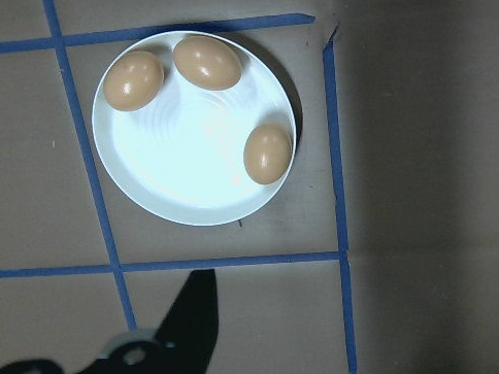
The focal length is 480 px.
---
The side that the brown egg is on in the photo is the left.
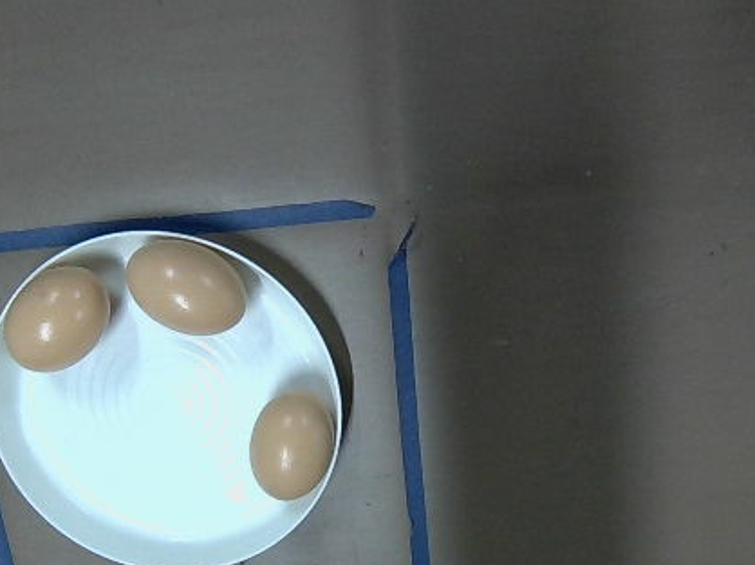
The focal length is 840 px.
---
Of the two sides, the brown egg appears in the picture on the left.
